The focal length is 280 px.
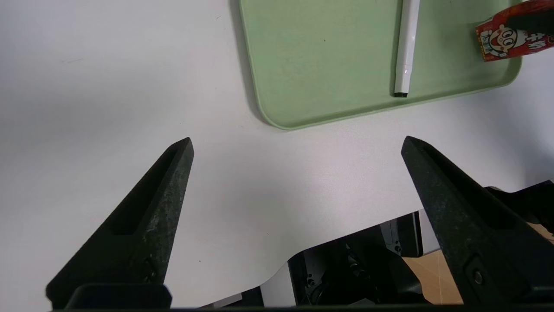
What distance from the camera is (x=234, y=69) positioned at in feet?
0.909

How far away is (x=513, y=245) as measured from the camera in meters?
0.070

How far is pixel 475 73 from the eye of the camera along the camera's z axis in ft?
1.205

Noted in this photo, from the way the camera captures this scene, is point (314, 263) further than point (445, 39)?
Yes

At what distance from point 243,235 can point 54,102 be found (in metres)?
0.214

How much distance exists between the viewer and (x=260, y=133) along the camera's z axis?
0.962ft

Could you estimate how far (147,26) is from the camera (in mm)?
251

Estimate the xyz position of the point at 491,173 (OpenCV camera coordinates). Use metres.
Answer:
(0.315, 0.028, 0.400)

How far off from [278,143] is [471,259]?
0.231 metres

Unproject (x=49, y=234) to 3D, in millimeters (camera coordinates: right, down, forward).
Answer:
(-202, 72, 248)

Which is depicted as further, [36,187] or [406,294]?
[406,294]

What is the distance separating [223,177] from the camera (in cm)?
28.7

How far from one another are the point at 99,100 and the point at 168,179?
7.99 inches

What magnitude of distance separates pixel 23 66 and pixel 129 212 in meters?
0.239

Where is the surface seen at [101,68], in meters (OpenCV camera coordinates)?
(-0.152, -0.076, 0.244)

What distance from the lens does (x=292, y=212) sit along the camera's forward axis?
31.6 centimetres

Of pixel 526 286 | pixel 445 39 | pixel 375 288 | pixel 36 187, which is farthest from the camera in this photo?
pixel 375 288

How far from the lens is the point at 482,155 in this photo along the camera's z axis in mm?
391

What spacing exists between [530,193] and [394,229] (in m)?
0.216

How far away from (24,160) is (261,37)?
23.9 cm

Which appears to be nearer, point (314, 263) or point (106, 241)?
point (106, 241)

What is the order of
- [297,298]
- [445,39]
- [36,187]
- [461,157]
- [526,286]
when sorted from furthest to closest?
[297,298] → [461,157] → [445,39] → [36,187] → [526,286]

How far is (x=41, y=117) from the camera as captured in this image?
23.6cm
